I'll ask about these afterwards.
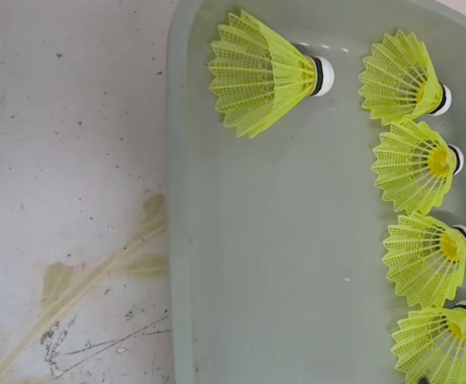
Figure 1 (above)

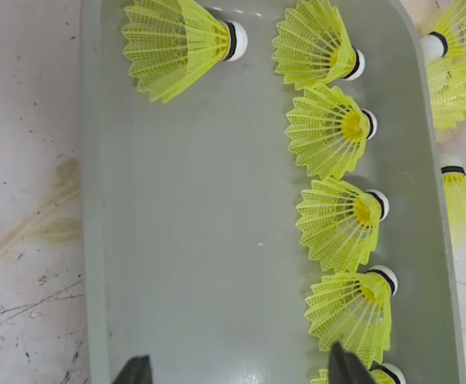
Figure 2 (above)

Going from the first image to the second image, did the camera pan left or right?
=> right
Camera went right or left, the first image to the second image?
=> right
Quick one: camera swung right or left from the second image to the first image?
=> left
